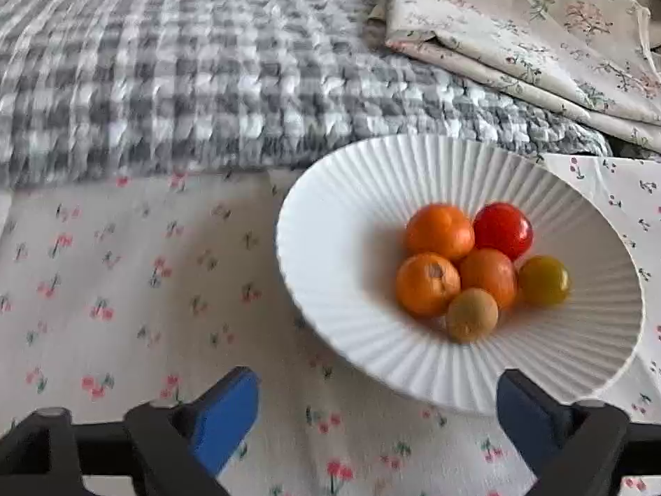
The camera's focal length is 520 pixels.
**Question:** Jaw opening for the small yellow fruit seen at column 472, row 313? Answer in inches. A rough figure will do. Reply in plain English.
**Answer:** Side to side, the width of the small yellow fruit seen at column 472, row 313 is about 1 in.

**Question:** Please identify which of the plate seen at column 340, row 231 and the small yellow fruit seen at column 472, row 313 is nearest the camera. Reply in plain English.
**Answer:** In this photo, of the plate seen at column 340, row 231 and the small yellow fruit seen at column 472, row 313, the one closer to the camera is the small yellow fruit.

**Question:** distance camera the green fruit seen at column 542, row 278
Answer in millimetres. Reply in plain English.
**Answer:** The green fruit seen at column 542, row 278 is at a depth of 290 mm.

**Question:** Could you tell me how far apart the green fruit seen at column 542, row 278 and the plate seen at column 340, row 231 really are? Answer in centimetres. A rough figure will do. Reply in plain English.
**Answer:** Measured point to point, the green fruit seen at column 542, row 278 and the plate seen at column 340, row 231 are 12 cm apart.

